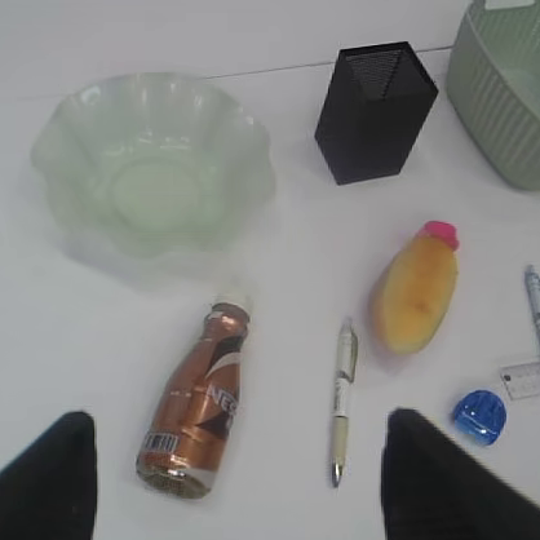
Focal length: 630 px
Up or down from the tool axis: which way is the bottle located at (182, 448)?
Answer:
down
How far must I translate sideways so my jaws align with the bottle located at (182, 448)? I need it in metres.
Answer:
left 0.035 metres
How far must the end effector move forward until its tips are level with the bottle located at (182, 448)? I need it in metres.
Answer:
0.267 metres
